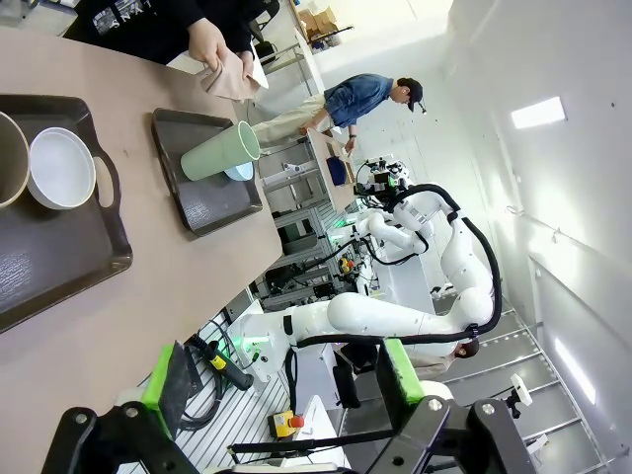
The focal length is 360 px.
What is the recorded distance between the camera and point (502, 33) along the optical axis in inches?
88.15

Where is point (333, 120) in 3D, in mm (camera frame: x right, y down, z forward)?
(179, -897, 2491)

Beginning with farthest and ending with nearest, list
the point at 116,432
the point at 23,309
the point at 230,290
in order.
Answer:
the point at 230,290, the point at 23,309, the point at 116,432

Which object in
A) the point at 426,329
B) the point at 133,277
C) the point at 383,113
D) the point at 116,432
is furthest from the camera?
the point at 383,113

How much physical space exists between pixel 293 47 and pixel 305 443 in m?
3.777

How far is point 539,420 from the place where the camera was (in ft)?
7.384

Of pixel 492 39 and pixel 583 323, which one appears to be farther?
pixel 492 39

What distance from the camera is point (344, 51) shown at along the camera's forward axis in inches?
137.28

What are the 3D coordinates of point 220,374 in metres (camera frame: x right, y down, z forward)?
(-0.229, 0.338, 0.874)

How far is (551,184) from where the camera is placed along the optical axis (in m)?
2.358

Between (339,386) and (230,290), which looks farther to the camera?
(339,386)

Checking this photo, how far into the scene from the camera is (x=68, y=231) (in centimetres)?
42.2

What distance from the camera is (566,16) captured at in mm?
1335

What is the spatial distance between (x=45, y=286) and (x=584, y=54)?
7.780ft

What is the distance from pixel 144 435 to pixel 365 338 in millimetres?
891

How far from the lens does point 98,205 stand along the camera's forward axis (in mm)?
487

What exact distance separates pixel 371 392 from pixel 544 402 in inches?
73.50

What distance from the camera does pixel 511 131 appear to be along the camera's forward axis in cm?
285.7

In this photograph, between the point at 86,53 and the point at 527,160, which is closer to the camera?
the point at 86,53

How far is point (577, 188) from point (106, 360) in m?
2.686

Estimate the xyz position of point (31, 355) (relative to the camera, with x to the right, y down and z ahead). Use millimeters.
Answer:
(-327, 130, 318)

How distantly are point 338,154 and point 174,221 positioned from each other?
2357mm

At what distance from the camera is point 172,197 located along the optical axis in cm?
68.3
